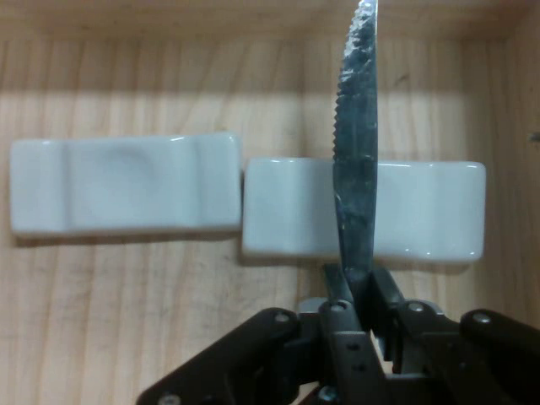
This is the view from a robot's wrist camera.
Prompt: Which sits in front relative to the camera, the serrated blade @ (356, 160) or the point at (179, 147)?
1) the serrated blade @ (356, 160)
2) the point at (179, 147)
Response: 1

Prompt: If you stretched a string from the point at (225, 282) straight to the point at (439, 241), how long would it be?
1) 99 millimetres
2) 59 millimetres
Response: 1

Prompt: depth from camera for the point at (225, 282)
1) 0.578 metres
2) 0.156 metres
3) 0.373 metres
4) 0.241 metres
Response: 4

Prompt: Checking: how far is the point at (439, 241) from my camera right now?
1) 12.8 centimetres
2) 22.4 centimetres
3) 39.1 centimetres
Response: 2

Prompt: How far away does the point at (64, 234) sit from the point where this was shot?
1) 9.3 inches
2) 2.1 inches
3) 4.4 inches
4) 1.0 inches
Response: 1

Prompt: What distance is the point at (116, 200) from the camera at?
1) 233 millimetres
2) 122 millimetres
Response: 1

